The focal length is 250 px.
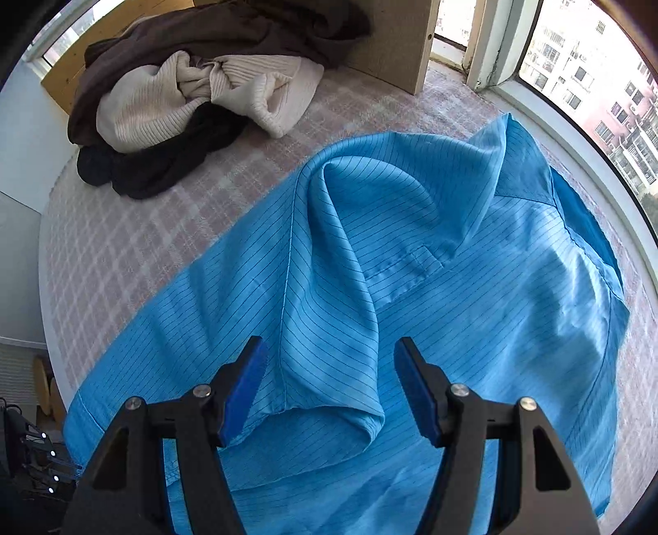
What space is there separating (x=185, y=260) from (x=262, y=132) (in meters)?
0.157

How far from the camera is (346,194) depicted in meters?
0.176

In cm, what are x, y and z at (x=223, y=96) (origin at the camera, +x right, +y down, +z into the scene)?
(-10.4, -17.5, 18.8)

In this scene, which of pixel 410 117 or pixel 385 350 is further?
pixel 410 117

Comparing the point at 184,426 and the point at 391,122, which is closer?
the point at 184,426

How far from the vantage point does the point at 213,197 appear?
224 millimetres

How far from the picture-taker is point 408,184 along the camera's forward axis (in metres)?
0.174

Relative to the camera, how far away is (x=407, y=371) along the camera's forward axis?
0.293 ft

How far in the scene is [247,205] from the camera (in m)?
0.218

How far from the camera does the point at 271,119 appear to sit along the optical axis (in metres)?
0.206

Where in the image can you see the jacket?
(494, 309)

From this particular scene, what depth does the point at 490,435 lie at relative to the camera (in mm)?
57

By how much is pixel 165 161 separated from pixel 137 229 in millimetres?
84

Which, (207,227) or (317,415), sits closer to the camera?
(317,415)

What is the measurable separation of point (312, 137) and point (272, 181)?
6.3 centimetres

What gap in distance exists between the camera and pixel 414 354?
90mm

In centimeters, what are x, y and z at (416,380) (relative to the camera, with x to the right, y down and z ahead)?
(3.1, 3.7, 8.0)

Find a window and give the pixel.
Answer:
[596, 82]

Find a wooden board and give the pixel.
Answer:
(391, 41)

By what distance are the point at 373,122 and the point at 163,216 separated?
24.5 centimetres
